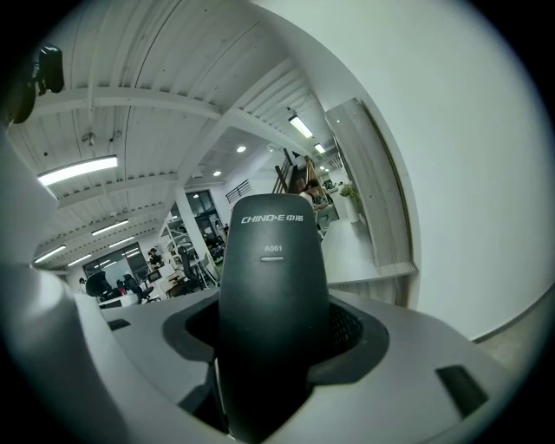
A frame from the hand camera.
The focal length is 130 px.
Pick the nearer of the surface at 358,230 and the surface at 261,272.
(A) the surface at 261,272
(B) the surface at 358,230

A

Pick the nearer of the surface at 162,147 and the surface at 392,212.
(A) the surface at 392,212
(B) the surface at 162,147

A

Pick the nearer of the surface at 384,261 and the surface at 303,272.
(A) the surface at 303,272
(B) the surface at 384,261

A

